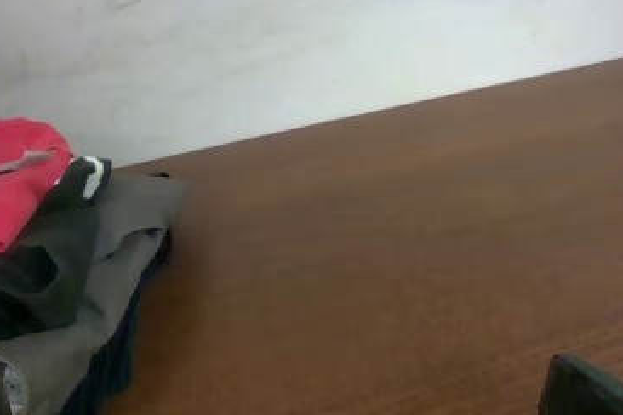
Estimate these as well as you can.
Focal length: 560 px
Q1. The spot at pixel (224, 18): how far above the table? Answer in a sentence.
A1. Its height is 5.2 inches.

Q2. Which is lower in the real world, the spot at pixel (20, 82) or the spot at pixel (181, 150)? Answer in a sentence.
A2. It's the spot at pixel (181, 150).

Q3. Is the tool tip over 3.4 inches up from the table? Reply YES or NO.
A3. YES

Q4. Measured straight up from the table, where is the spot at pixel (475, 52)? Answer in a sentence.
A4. Its height is 1.6 inches.

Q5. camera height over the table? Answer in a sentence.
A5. The camera is at 9.8 inches.

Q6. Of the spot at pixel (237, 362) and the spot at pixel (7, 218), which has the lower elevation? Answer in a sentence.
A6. The spot at pixel (237, 362) is lower.

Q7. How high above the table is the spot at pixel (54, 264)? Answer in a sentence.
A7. Its height is 3.5 inches.

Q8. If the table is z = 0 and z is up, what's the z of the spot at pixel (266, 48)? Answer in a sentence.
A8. Its height is 3.7 inches.

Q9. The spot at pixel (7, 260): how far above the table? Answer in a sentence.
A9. Its height is 3.7 inches.

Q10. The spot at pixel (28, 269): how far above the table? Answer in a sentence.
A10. It's 3.6 inches up.

